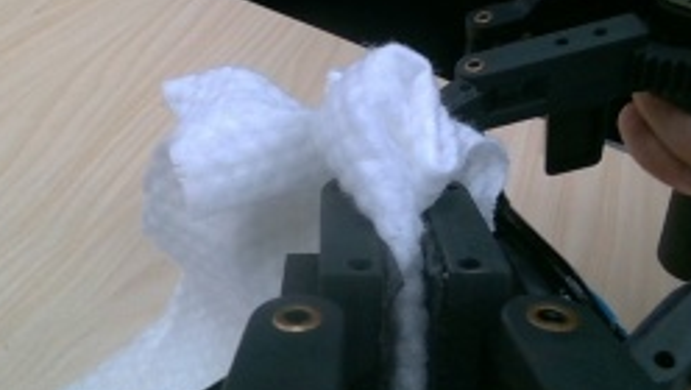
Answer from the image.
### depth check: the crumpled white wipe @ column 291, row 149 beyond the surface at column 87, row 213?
nope

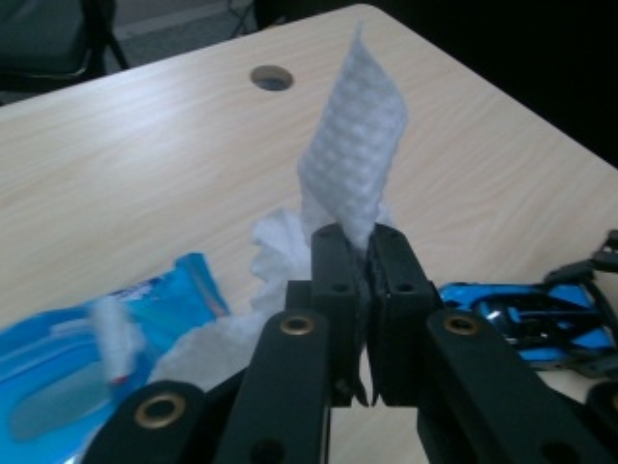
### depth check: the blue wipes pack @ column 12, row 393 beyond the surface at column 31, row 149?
nope

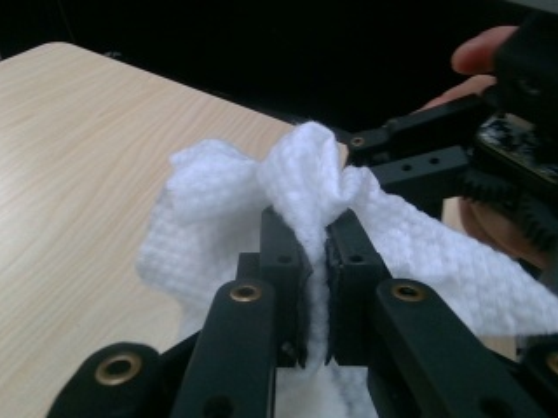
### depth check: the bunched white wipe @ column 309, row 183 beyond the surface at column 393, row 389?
yep

